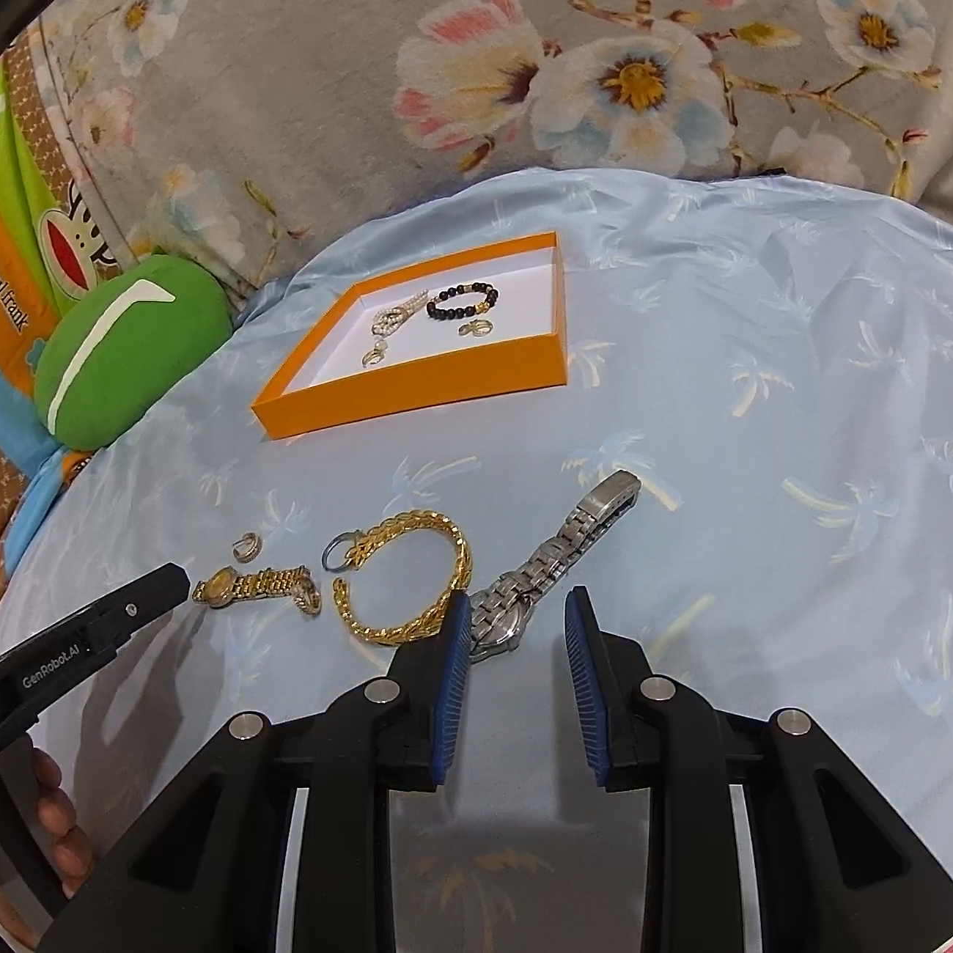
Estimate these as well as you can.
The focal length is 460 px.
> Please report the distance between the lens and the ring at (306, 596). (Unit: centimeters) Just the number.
17.4
